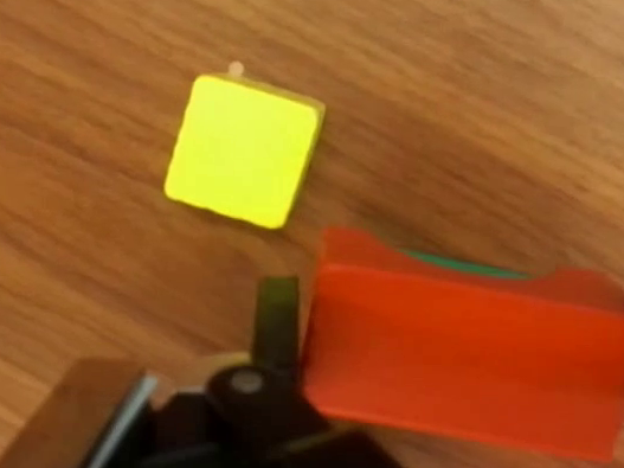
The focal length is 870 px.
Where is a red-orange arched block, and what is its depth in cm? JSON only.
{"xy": [451, 352], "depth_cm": 15.9}
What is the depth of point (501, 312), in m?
0.157
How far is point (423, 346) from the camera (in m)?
0.159
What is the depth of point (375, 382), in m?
0.161
